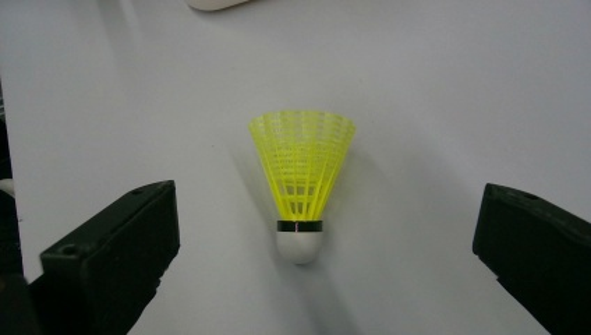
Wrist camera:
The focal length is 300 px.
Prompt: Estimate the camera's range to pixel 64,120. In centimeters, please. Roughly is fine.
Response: ~23 cm

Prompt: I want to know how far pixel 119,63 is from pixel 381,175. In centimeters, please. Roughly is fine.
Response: ~23 cm

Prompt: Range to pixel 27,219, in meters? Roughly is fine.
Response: ~0.20 m

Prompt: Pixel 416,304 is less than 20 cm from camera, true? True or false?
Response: true

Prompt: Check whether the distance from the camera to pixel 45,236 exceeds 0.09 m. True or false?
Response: true

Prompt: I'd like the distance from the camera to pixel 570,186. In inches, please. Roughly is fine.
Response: ~8 in

